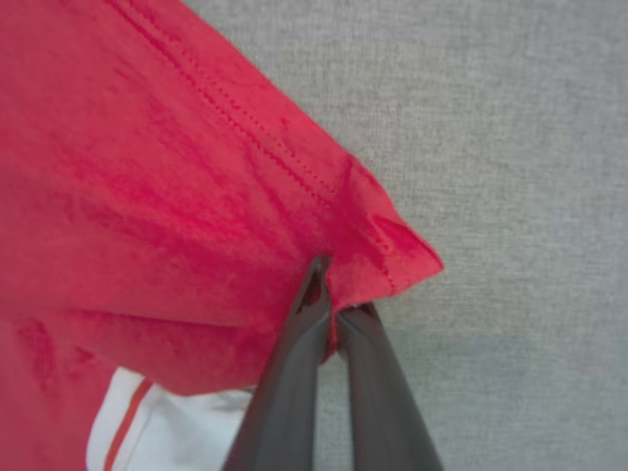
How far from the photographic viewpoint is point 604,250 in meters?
0.11

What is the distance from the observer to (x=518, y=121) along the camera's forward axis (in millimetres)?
103

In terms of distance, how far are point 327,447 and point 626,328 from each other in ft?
0.42

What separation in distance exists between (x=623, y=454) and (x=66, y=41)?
269 millimetres

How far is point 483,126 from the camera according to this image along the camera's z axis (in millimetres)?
103

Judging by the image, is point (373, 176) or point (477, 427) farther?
point (477, 427)

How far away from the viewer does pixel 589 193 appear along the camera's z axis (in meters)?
0.11

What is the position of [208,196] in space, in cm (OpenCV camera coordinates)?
(-3.3, -1.2, 10.1)

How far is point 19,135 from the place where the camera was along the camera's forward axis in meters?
0.10

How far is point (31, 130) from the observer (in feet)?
0.32

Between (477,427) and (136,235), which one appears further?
(477,427)

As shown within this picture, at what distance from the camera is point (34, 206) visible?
10.1cm

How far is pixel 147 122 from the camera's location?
0.10 meters

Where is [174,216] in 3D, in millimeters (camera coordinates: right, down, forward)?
(-44, -6, 102)

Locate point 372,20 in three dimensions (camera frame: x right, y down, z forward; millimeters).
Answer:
(18, -66, 96)

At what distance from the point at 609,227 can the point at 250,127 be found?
0.431 ft

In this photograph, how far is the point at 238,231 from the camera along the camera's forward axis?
10.3cm

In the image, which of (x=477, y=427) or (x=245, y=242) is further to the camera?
(x=477, y=427)

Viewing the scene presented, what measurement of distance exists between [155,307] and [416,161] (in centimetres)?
9.7

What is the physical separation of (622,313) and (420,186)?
99 millimetres

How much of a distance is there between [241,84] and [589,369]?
0.17 meters
